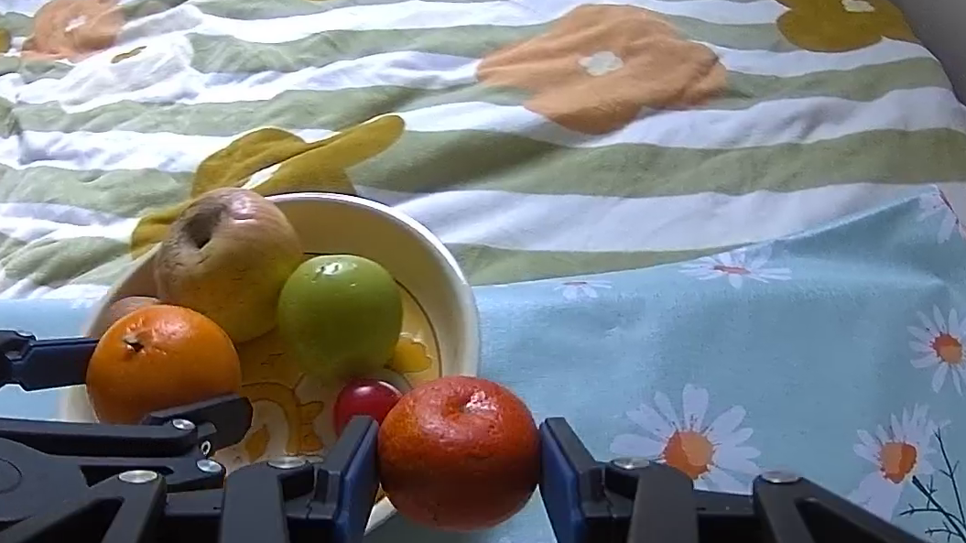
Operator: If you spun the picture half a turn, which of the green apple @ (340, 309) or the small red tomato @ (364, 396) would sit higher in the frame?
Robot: the small red tomato
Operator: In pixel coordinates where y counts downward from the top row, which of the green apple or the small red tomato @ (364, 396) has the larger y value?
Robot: the small red tomato
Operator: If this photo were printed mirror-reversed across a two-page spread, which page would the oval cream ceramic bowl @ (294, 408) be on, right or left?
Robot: right
